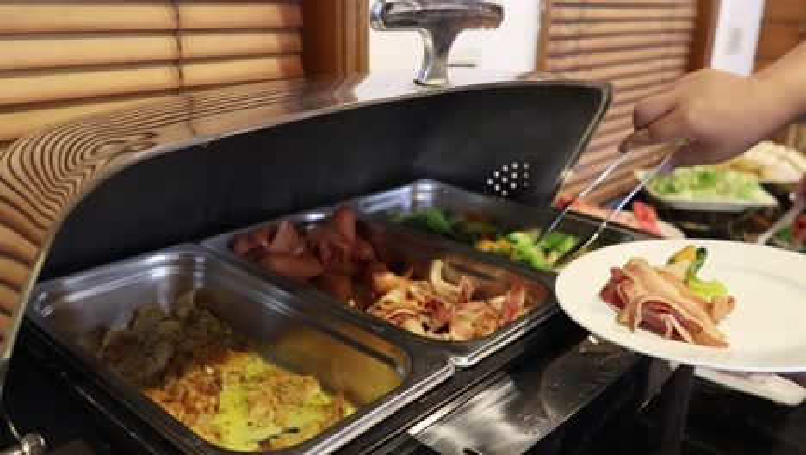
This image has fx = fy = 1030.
What is the direct line distance between the sliced ham @ x=663, y=304 and the metal serving tongs @ x=613, y=211? [metres] Format: JSON
Answer: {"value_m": 0.269}
The sliced ham @ x=663, y=304 — depth? [metres] Format: JSON
Answer: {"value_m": 0.761}
The metal serving tongs @ x=613, y=211 further away than the surface at x=33, y=209? Format: JSON
Answer: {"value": true}
Report the point-to-point distance between the surface at x=190, y=68 and the surface at x=33, y=209. [metres] Format: JSON
Answer: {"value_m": 0.309}
How far from the camera would you say the surface at x=47, y=209 is? [metres] Format: JSON
Answer: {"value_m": 0.628}
how about the surface at x=190, y=68, is it farther than 2 m from the camera
Format: JSON
Answer: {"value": false}
